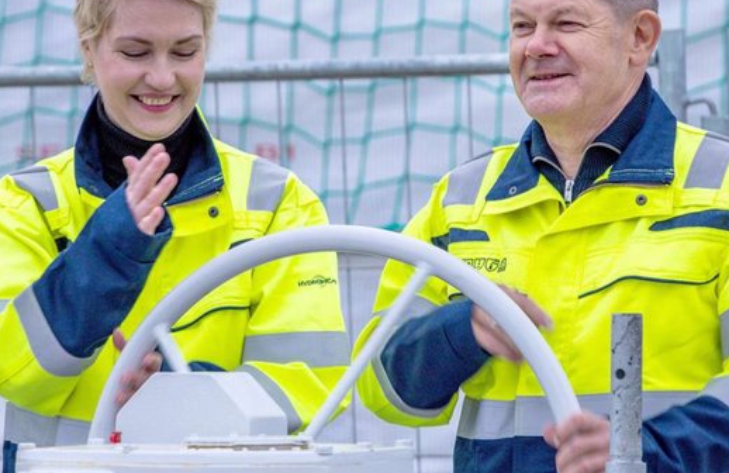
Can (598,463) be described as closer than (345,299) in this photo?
Yes

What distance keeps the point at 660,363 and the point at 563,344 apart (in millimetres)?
161

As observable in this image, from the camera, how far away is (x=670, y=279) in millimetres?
5646

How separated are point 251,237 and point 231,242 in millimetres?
35

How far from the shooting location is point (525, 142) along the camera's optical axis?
243 inches

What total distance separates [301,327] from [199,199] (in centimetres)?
26

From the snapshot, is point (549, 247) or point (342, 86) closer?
point (549, 247)

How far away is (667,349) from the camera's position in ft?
18.6

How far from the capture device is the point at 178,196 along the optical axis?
603cm

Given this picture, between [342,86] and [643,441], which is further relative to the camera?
[342,86]

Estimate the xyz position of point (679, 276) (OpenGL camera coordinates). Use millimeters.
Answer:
(466, -59, -5646)

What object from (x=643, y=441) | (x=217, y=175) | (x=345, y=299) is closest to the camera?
(x=643, y=441)

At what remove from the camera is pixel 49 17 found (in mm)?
11127

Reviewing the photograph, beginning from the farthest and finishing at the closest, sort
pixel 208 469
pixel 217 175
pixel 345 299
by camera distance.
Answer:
pixel 345 299, pixel 217 175, pixel 208 469

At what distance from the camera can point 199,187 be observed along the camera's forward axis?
606cm

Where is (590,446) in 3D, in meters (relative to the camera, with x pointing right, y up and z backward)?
(0.27, -0.26, -4.63)

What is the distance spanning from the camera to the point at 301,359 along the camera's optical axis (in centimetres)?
599

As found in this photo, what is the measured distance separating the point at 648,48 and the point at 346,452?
177cm

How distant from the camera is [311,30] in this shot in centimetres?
1085

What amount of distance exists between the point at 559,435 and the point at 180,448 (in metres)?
0.46

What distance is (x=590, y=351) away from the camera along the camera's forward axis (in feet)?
18.7

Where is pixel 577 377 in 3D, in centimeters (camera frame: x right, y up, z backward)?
(32, -21, -572)

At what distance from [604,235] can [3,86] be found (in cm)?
378
